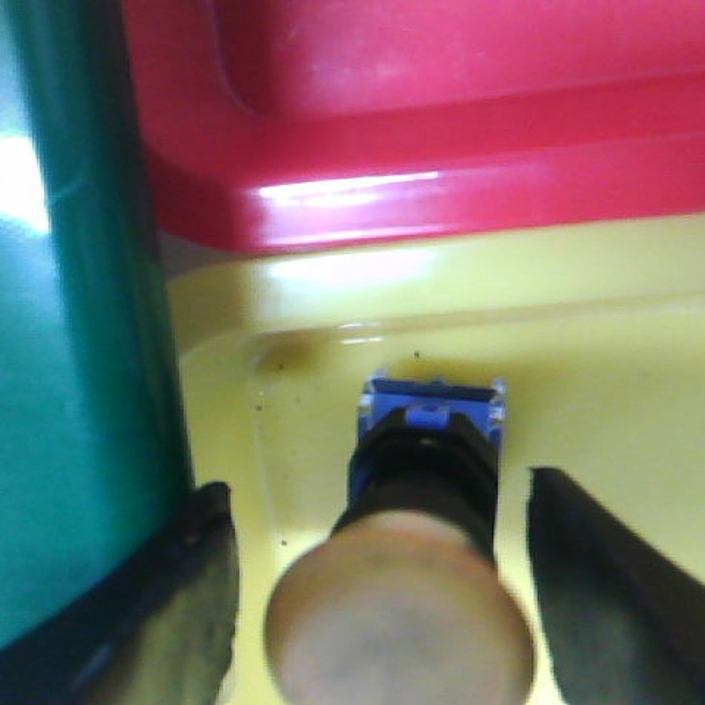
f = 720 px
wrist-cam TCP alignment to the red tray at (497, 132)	2.0 cm right; 5.8 cm up
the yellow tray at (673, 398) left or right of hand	Right
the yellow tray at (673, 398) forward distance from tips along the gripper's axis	5.3 cm
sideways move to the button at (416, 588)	0.3 cm right
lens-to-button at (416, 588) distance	9.8 cm
